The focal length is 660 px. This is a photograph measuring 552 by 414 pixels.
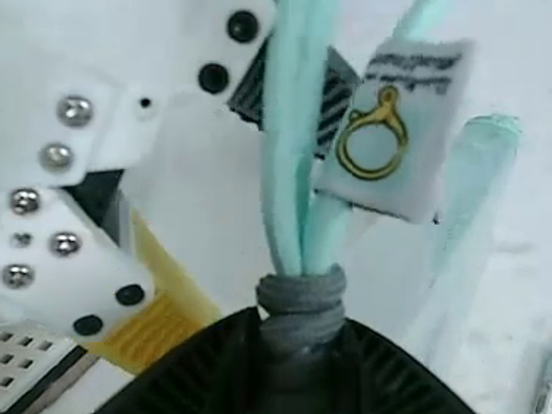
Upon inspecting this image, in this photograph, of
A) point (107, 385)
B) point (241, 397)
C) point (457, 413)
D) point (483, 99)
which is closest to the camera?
point (457, 413)

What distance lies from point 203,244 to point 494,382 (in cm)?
16.1

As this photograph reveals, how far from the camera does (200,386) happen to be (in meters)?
0.111

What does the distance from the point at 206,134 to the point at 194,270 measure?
2.88 inches

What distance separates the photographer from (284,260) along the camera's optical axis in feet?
0.417

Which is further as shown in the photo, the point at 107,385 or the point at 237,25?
the point at 107,385

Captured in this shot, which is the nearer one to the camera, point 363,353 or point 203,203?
point 363,353

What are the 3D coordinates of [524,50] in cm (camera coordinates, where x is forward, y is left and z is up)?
(38.4, -14.6, 9.2)

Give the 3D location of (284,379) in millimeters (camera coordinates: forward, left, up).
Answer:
(124, -2, -33)

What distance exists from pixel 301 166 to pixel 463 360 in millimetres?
238

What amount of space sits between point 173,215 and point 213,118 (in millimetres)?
57

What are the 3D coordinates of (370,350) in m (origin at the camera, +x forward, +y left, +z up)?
(0.124, -0.018, -0.027)

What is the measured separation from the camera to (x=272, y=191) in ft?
0.405

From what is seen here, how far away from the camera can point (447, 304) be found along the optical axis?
0.333m

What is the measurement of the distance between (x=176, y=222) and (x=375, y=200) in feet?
0.755

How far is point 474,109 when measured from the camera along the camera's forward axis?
370 millimetres

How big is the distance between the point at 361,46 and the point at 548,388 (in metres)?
0.208

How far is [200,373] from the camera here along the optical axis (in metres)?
0.115

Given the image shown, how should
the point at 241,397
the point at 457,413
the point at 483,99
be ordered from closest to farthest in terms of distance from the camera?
1. the point at 457,413
2. the point at 241,397
3. the point at 483,99

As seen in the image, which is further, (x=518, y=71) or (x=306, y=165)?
(x=518, y=71)

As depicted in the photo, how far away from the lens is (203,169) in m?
0.343

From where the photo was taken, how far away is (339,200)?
4.80 inches

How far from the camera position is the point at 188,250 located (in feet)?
1.079
